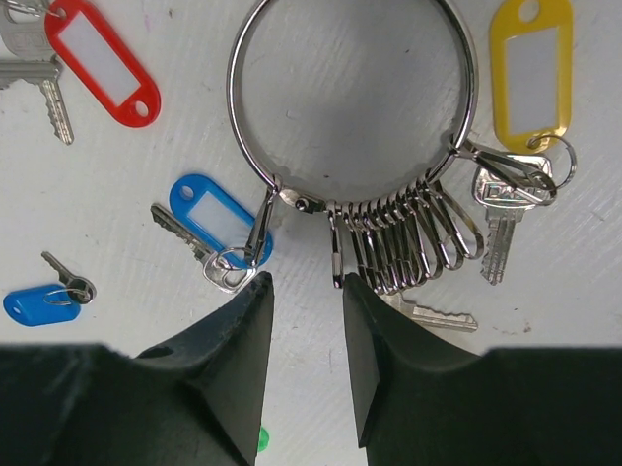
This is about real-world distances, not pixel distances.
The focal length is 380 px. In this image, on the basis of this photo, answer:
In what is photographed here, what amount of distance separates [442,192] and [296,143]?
0.056 meters

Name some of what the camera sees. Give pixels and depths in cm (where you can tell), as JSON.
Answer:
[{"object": "red-tagged key", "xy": [102, 60], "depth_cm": 13.9}, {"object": "blue oblong plastic tag", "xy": [214, 213], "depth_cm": 16.1}, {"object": "yellow tag", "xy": [530, 65], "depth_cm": 11.8}, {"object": "white desk", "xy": [143, 173], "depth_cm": 16.0}, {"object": "thin silver wire keyring", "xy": [231, 90]}]

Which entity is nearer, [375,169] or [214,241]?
[375,169]

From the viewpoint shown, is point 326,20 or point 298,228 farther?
point 298,228

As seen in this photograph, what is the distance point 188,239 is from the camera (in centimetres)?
17.0

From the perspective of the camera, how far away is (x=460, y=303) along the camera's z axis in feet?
0.528

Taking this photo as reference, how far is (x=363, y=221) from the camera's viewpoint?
0.146m

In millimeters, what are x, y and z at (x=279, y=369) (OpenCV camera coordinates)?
(-16, 70, 197)

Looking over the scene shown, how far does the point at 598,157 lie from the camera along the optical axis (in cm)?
12.7

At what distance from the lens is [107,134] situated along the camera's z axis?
0.508 ft

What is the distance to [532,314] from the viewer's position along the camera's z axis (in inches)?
6.18

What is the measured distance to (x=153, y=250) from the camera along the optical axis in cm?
17.7

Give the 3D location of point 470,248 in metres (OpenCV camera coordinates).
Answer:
(0.062, 0.006, 0.149)

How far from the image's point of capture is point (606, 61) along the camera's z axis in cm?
11.5

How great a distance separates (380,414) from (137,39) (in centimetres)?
14.3

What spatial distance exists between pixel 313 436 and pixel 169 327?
0.335 ft

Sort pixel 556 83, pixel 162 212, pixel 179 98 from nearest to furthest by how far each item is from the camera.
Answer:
pixel 556 83 < pixel 179 98 < pixel 162 212

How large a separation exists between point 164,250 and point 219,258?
0.027 metres
